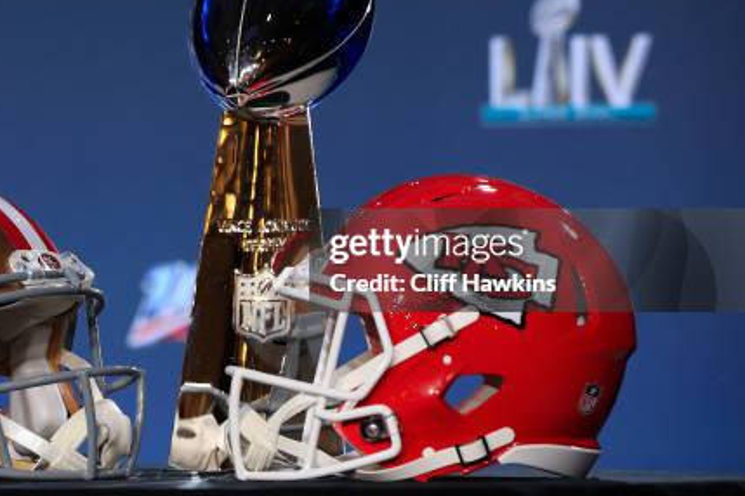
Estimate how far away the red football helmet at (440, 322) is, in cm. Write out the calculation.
Edge pixels: (228, 368), (627, 368)
True size ≈ 34.9 cm
Size in pixels = 627 - 228 = 399 px
Focal length ≈ 5360 px
Distance = focal length · true size / size in pixels = 5360 · 34.9 / 399 = 468.8 cm
